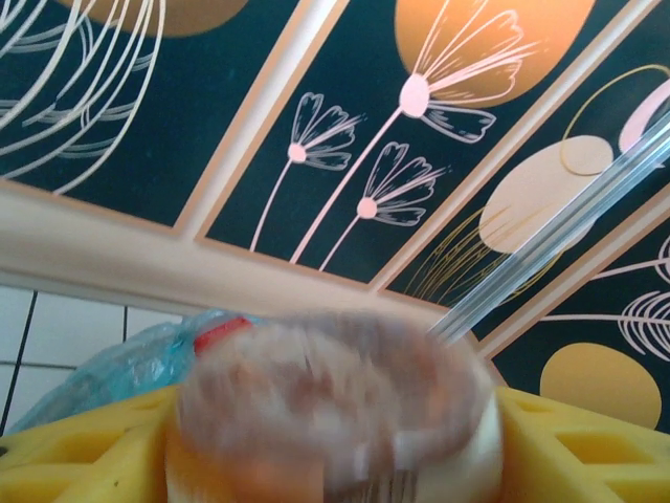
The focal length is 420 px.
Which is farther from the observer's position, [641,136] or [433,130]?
[641,136]

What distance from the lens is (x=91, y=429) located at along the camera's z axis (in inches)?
2.80

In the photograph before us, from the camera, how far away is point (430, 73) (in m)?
0.492

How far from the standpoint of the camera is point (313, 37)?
422 millimetres

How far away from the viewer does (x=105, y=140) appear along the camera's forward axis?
1.413 ft

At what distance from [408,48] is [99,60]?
316mm

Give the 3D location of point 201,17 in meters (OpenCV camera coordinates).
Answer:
(-0.122, -0.219, 0.380)

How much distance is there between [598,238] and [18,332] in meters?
0.869

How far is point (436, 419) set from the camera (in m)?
0.068

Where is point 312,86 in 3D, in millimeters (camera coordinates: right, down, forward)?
(-23, -186, 458)

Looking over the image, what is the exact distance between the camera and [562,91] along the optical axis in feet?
1.871

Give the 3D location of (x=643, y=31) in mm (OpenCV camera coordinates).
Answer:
(409, -292, 541)

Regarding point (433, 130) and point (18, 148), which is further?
point (433, 130)

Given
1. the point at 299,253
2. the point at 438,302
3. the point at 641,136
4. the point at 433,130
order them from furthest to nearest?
the point at 438,302 → the point at 641,136 → the point at 299,253 → the point at 433,130

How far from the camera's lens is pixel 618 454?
0.222 ft

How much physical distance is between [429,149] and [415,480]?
0.552m

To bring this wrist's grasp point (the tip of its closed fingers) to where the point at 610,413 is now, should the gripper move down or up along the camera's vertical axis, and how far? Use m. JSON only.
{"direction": "down", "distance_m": 0.222}

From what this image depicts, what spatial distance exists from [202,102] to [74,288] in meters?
0.293

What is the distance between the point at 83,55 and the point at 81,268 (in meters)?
0.271

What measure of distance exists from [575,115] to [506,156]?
0.375 ft

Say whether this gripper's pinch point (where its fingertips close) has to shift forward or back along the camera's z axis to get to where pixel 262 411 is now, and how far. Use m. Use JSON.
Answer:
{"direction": "back", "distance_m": 0.026}

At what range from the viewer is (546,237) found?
781 mm

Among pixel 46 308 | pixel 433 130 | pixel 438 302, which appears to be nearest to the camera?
pixel 46 308

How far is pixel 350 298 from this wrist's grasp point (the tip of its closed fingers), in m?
0.660

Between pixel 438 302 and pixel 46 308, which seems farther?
pixel 438 302

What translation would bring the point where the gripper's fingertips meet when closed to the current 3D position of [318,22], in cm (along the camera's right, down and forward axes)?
(-1.6, -26.7, 32.1)

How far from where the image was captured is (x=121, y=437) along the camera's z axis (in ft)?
0.224
